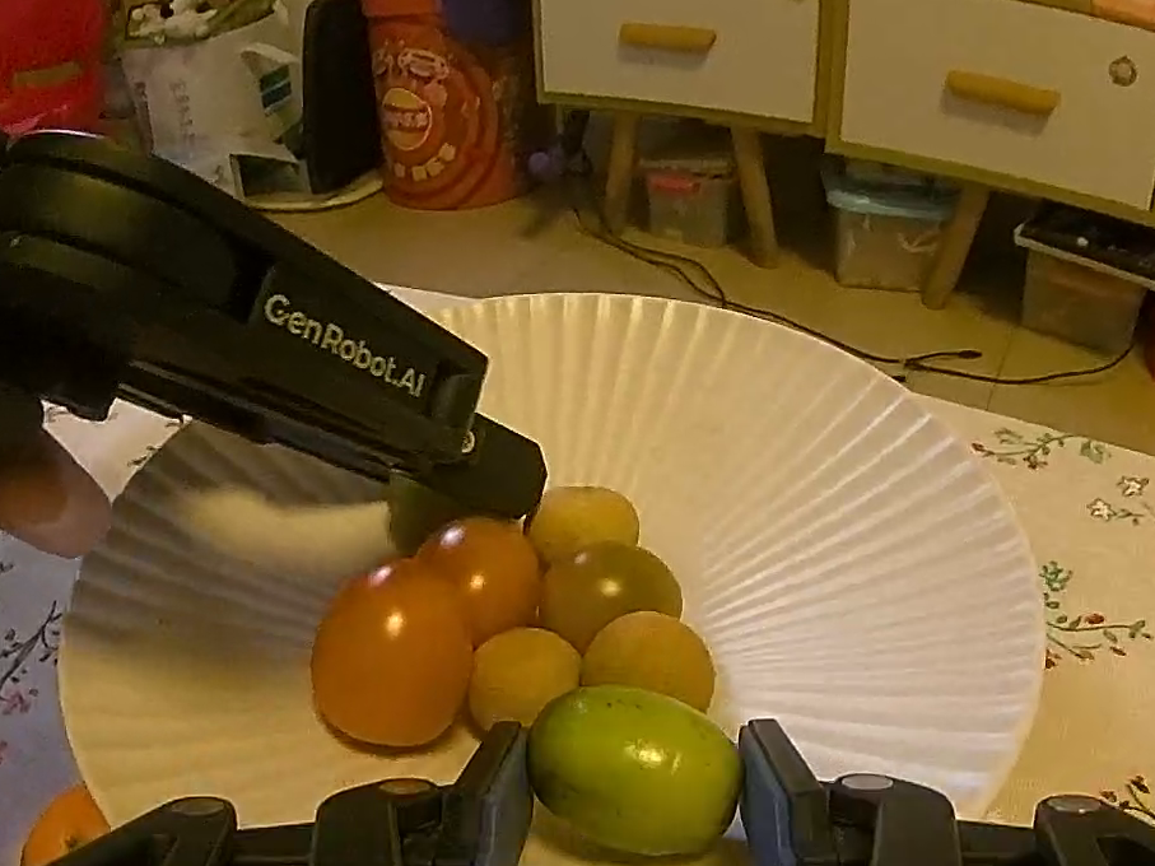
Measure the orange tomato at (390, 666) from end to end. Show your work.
Actual size ≈ 3.8 cm
Endpoints: (377, 746), (408, 560)
Size in pixels = √((408 − 377)² + (746 − 560)²) = 189 px
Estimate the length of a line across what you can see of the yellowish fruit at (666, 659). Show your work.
Actual size ≈ 2.5 cm
Endpoints: (591, 642), (713, 670)
Size in pixels = √((713 − 591)² + (670 − 642)²) = 125 px
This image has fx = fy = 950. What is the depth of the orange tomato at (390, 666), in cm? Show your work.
Depth = focal length × actual size / size in pixels = 950 × 3.8 / 189 = 19.1 cm
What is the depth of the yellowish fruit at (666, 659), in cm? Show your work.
Depth = focal length × actual size / size in pixels = 950 × 2.5 / 125 = 19.0 cm
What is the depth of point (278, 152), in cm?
142.0
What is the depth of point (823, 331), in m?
1.048
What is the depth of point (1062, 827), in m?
0.083
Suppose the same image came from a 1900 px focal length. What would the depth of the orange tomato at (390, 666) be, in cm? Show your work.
Depth = focal length × actual size / size in pixels = 1900 × 3.8 / 189 = 38.2 cm
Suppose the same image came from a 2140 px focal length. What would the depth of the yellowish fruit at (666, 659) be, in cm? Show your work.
Depth = focal length × actual size / size in pixels = 2140 × 2.5 / 125 = 42.8 cm
